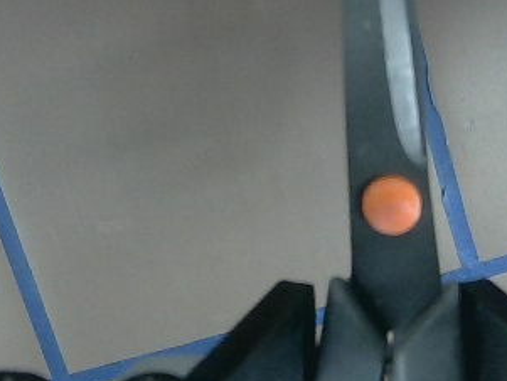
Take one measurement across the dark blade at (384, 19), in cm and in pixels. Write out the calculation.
True size ≈ 1.1 cm
Edge pixels: (345, 22), (413, 17)
Apparent size = sqrt((413 - 345)^2 + (22 - 17)^2) = 68 px
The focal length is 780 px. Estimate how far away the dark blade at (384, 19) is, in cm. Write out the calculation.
Depth = focal length * true size / apparent size = 780 * 1.1 / 68 = 12.6 cm
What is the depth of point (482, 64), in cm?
41.3
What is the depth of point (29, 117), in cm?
41.2
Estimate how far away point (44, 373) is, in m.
0.432
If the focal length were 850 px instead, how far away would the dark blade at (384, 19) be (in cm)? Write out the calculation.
Depth = focal length * true size / apparent size = 850 * 1.1 / 68 = 13.8 cm
